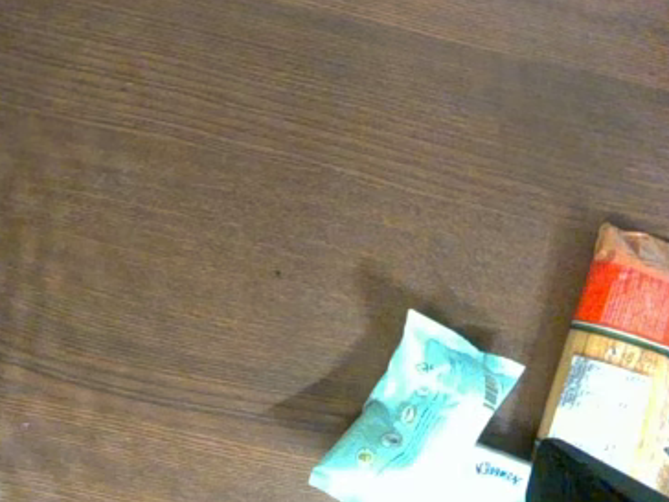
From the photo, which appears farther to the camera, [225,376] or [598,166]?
[598,166]

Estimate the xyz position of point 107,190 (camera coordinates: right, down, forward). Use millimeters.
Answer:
(-143, -38, 359)

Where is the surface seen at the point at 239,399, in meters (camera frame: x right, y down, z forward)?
(-0.059, 0.093, 0.366)

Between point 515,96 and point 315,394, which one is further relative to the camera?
point 515,96

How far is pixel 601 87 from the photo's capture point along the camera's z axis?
17.17 inches

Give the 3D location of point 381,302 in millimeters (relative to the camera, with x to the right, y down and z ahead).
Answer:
(28, 33, 391)

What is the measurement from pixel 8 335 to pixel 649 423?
38.9 cm

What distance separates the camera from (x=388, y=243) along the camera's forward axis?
0.395m

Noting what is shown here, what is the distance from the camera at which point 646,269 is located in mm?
393

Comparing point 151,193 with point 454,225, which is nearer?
point 151,193

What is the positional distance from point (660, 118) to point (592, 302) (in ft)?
0.476

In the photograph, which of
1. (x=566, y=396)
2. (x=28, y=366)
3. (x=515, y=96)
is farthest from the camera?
(x=515, y=96)

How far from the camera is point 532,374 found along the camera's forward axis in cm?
40.9

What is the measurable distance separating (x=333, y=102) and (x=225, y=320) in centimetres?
15.8

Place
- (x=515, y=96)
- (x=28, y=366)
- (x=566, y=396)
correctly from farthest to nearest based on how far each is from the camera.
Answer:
(x=515, y=96) > (x=566, y=396) > (x=28, y=366)

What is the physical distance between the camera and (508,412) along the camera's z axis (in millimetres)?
403

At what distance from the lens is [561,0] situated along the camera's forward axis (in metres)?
0.436

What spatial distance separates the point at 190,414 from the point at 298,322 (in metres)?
0.089

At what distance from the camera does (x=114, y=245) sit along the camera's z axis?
358 mm

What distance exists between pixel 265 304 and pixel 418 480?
0.135 metres

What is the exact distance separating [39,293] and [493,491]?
29.8 cm

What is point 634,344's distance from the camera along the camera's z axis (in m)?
0.384

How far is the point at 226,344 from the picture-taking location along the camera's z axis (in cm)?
36.8
